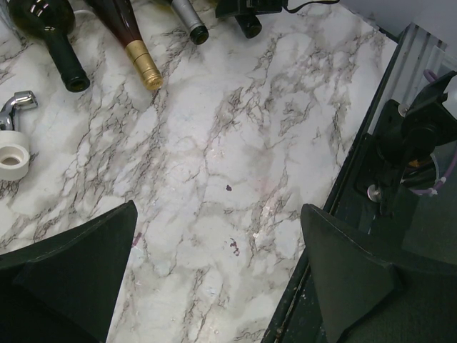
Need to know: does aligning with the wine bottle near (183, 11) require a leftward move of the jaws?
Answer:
Yes.
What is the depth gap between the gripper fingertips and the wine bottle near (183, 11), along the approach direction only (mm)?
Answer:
362 mm ahead.
